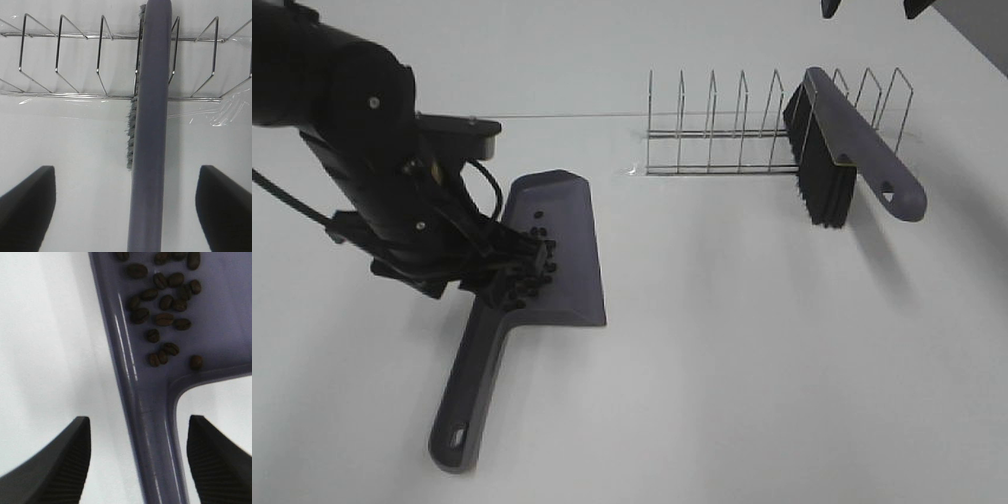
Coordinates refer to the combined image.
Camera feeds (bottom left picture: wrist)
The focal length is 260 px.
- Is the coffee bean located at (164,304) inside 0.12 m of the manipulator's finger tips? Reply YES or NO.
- YES.
